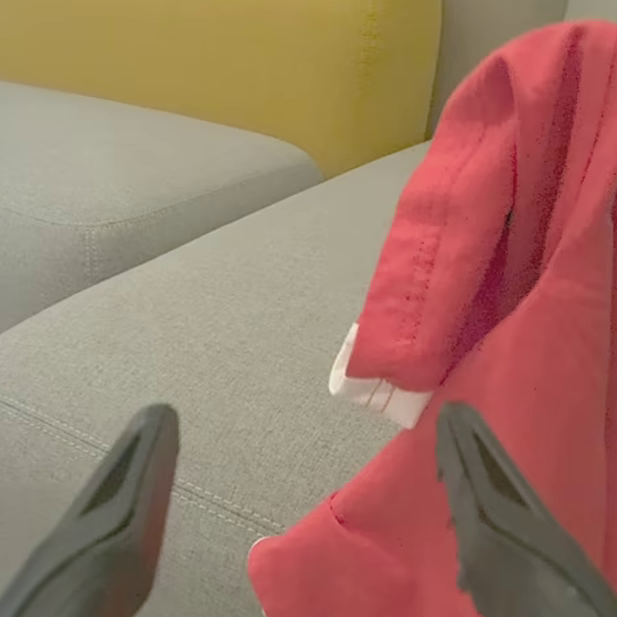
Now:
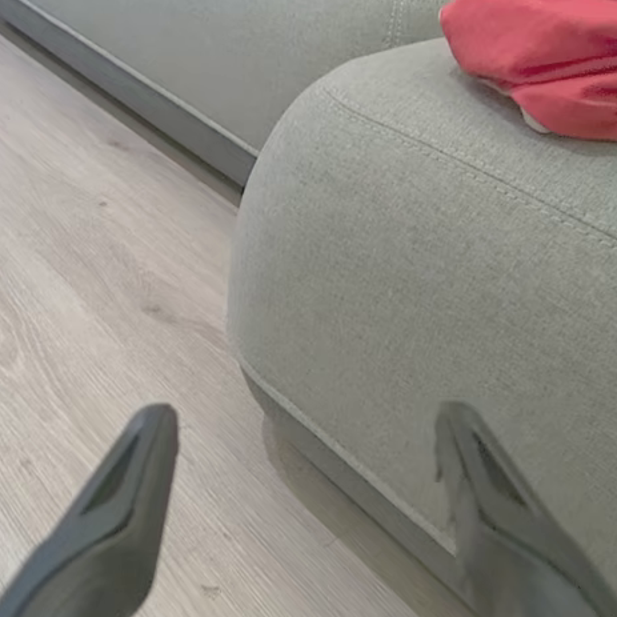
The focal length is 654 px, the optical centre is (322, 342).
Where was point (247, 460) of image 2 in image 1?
out of view
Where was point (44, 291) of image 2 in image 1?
out of view
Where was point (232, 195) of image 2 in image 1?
hidden
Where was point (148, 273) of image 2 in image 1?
out of view
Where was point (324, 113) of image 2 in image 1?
out of view
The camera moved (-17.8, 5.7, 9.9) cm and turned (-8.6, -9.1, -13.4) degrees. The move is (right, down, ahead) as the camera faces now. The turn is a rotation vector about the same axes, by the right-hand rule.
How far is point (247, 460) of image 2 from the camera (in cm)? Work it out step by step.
Same point in image 1: out of view, so can't triangulate
Depth ≈ 60.3 cm
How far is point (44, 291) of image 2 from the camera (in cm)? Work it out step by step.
Same point in image 1: out of view, so can't triangulate
Depth ≈ 73.8 cm
